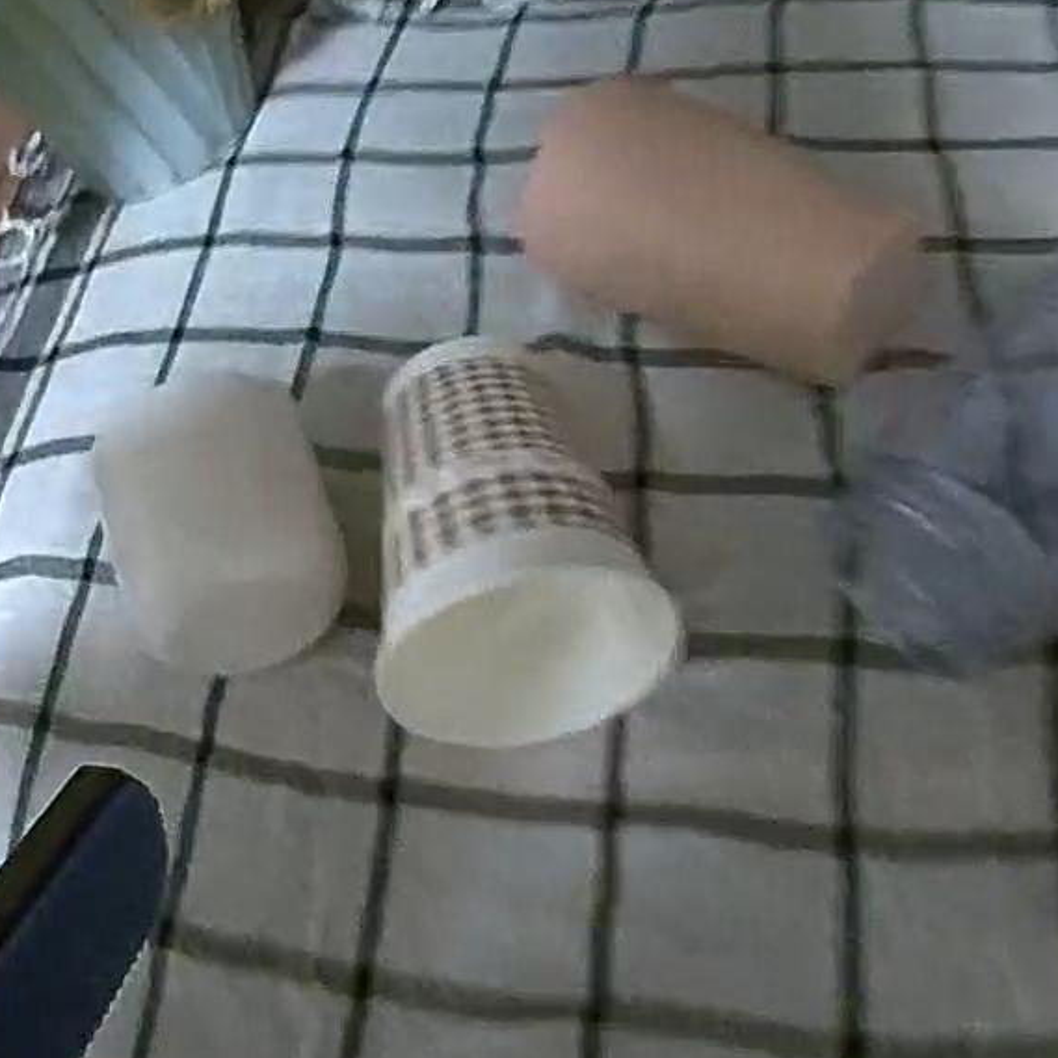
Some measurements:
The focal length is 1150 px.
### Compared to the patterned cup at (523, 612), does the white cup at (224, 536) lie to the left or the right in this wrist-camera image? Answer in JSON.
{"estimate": "left"}

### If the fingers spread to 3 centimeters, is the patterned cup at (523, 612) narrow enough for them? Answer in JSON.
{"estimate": false}

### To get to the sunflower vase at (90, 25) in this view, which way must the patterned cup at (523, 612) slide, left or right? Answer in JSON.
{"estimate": "left"}

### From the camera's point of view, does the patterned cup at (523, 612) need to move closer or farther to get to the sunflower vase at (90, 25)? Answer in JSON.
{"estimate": "farther"}

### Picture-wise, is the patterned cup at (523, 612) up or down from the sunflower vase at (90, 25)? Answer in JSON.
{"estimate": "down"}

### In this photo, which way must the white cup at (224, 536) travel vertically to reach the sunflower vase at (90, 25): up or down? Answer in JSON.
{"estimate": "up"}

